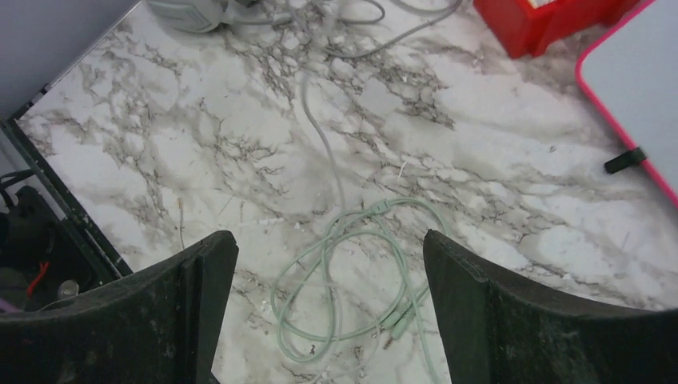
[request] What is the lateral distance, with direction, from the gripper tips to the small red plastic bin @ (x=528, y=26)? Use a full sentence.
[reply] The arm's lateral step to align the jaws with the small red plastic bin @ (x=528, y=26) is 0.199 meters to the right.
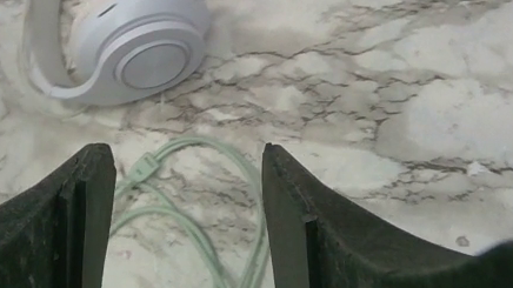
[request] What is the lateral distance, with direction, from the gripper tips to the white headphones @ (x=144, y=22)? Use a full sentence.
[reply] The arm's lateral step to align the jaws with the white headphones @ (x=144, y=22) is 0.028 meters to the left.
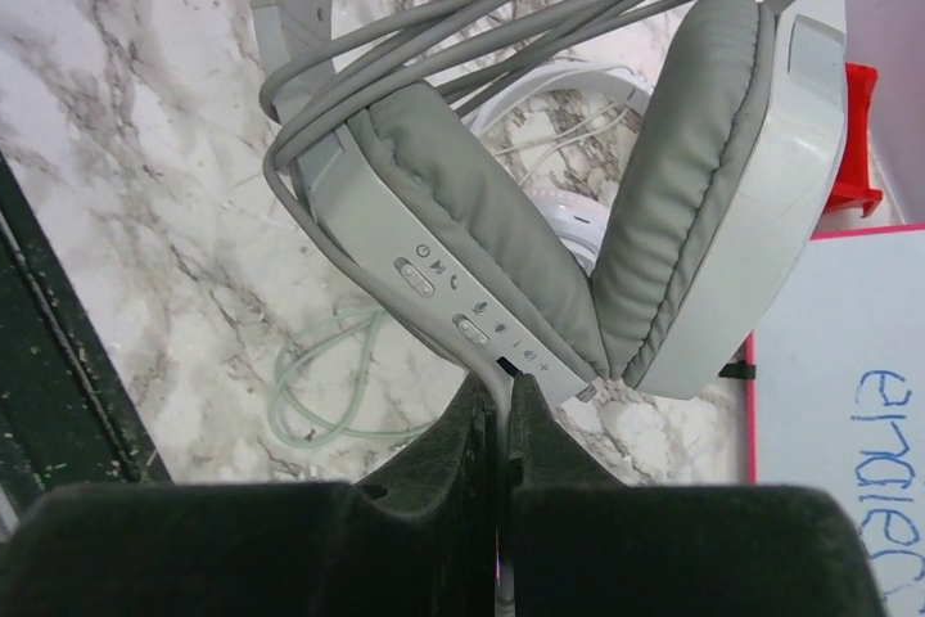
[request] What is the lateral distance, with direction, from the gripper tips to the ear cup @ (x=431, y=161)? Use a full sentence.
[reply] The arm's lateral step to align the jaws with the ear cup @ (x=431, y=161) is 0.020 meters to the left.
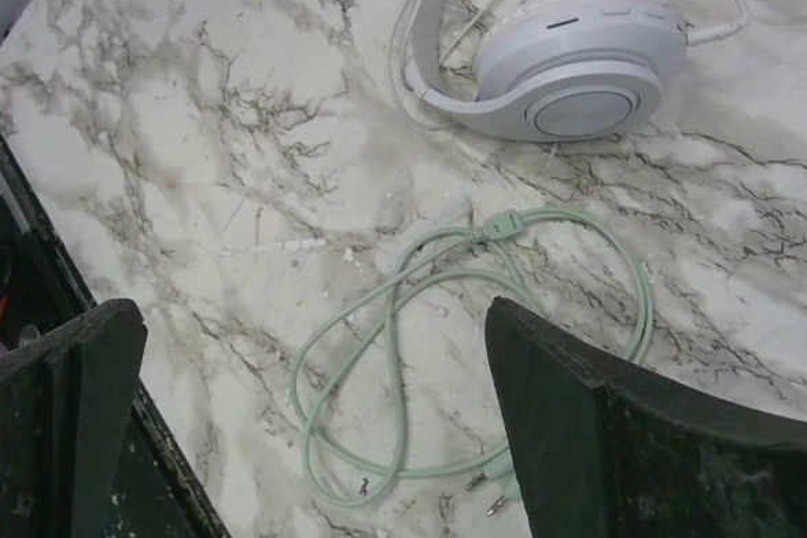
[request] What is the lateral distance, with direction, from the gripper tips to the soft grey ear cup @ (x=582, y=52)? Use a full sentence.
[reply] The arm's lateral step to align the jaws with the soft grey ear cup @ (x=582, y=52) is 0.109 meters to the right.
